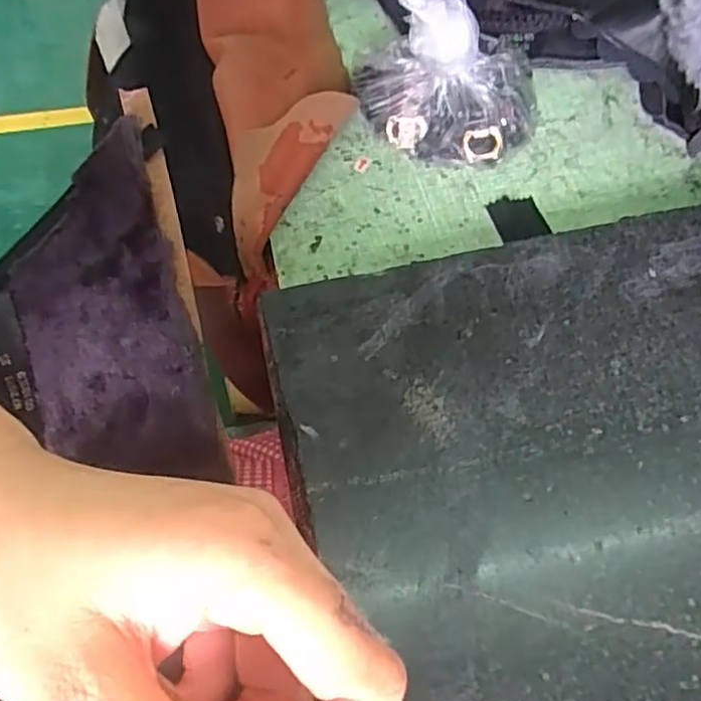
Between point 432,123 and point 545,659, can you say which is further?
point 432,123

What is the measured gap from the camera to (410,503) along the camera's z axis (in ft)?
0.903

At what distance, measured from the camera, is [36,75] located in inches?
58.16

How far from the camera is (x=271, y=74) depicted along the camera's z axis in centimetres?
41.0

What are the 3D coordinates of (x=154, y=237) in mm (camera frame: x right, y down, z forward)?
(-106, -60, 351)

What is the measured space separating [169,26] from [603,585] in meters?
0.420

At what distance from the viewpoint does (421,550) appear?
0.267 m

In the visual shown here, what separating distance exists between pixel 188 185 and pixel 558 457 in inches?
9.84

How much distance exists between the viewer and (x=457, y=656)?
0.249 m

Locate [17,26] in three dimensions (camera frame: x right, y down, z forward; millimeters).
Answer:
(-756, -733, 1487)

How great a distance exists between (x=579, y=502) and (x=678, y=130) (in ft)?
0.830

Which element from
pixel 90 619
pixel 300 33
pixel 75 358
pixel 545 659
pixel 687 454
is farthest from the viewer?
pixel 300 33

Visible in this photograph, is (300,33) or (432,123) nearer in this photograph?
(432,123)

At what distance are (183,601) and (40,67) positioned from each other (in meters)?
1.635

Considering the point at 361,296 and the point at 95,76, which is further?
the point at 95,76

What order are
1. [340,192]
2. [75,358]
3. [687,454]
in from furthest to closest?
[340,192]
[75,358]
[687,454]

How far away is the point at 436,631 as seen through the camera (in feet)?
0.829

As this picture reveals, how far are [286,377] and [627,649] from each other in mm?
176

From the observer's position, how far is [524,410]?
0.964 feet

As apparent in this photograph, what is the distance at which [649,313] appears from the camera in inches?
12.51

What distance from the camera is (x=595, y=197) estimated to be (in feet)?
1.240

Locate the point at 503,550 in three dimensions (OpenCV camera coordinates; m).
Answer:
(0.062, 0.082, 0.266)

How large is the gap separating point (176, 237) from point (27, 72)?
4.567 feet
